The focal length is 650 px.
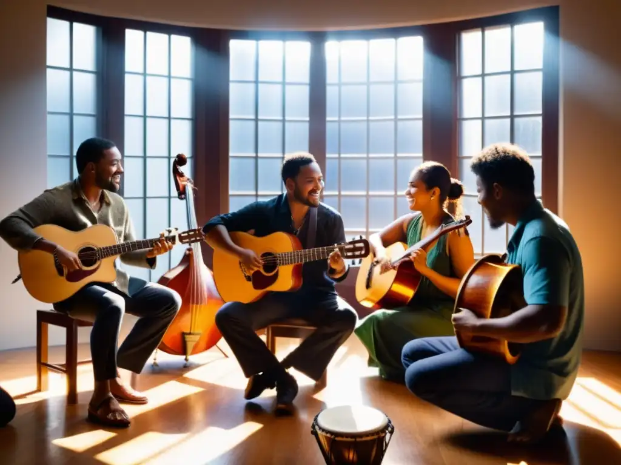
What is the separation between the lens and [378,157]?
528 cm

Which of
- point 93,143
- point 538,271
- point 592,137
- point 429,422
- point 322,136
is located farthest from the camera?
point 322,136

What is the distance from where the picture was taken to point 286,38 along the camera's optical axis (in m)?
5.20

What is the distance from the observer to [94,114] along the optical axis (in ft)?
16.0

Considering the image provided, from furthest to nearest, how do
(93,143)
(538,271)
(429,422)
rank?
(93,143) → (429,422) → (538,271)

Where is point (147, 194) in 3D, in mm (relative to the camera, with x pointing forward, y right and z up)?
(5121, -1281, 298)

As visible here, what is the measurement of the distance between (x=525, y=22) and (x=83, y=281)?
11.5 ft

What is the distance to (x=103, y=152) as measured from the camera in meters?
3.46

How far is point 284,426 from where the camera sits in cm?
289

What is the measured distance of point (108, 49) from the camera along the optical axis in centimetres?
487

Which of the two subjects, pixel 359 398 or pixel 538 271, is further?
pixel 359 398

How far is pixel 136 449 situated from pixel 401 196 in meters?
3.21

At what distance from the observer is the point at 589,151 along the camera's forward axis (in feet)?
14.6

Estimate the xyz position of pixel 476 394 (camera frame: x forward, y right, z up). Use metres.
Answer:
(2.62, 0.67, -0.65)

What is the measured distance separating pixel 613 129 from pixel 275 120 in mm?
2517

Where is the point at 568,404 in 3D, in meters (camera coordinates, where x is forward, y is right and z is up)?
(3.23, 1.28, -0.85)

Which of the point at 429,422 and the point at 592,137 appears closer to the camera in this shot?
the point at 429,422

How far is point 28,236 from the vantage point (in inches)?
125

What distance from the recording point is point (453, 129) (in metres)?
4.97

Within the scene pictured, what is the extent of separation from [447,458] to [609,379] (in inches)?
65.0

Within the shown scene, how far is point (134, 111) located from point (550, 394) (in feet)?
12.3

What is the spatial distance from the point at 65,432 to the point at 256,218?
144 centimetres

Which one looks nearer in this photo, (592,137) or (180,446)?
(180,446)
